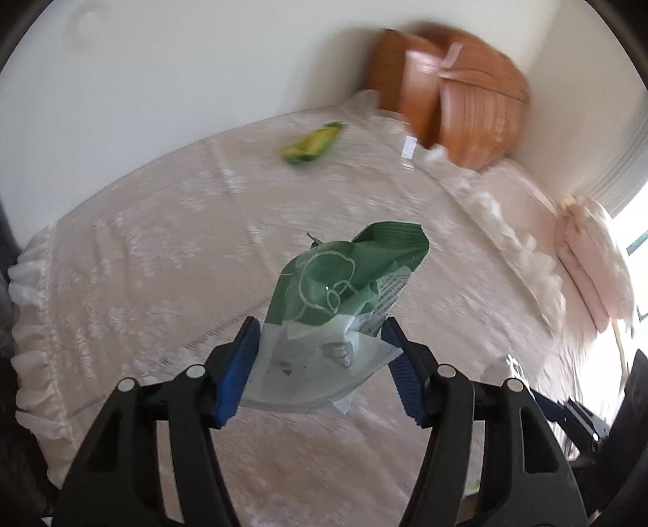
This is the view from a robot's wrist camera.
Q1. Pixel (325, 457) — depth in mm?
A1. 158 millimetres

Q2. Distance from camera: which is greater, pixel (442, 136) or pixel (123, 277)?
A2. Pixel (442, 136)

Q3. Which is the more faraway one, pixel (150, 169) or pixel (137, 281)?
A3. Pixel (150, 169)

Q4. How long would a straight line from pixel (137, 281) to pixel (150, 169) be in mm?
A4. 191 millimetres

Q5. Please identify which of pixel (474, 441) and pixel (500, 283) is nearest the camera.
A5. Pixel (474, 441)

